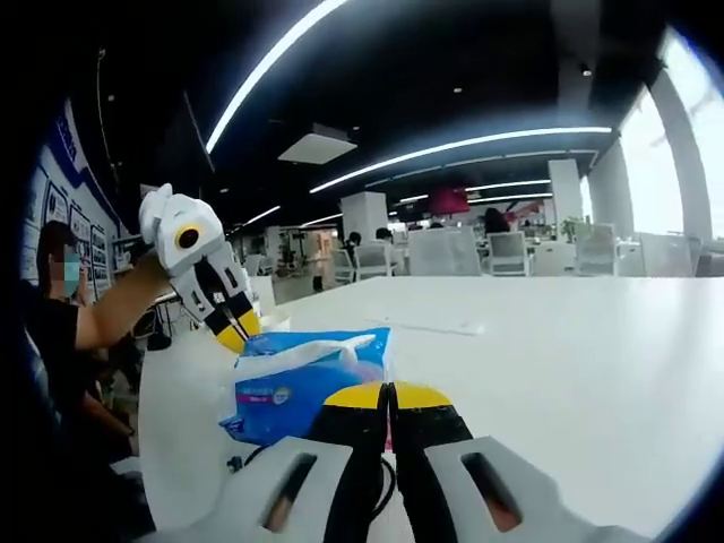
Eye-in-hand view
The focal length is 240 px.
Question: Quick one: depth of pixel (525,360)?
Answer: 30.8 centimetres

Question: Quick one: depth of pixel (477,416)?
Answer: 22.0 centimetres

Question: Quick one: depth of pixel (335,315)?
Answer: 68.2 centimetres

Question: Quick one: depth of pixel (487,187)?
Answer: 473.2 centimetres

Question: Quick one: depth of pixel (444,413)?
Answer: 7.7 centimetres

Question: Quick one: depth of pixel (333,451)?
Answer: 5.6 centimetres

